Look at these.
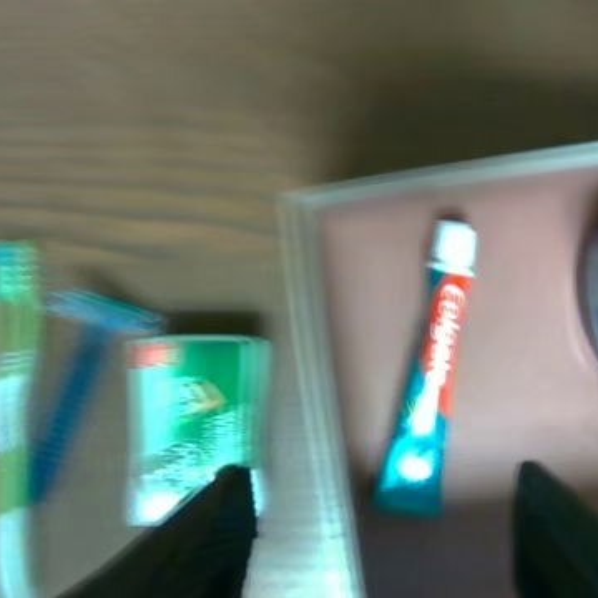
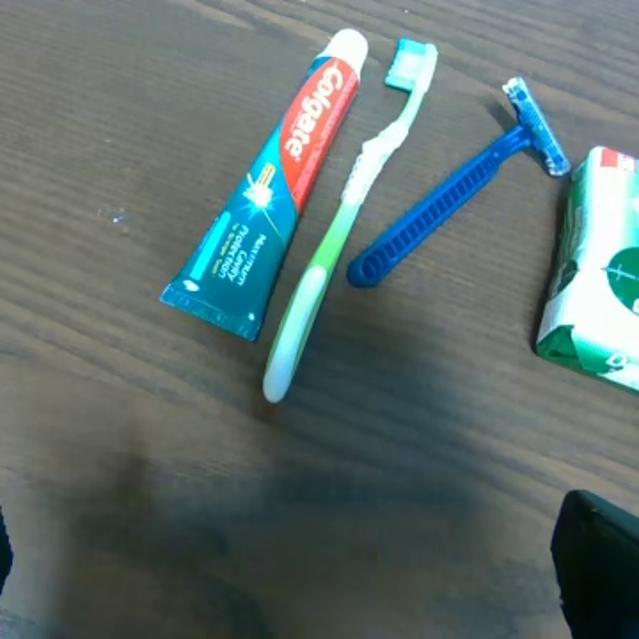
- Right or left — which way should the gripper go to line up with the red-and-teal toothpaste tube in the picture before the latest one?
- right
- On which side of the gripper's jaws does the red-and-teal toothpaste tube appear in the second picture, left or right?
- left
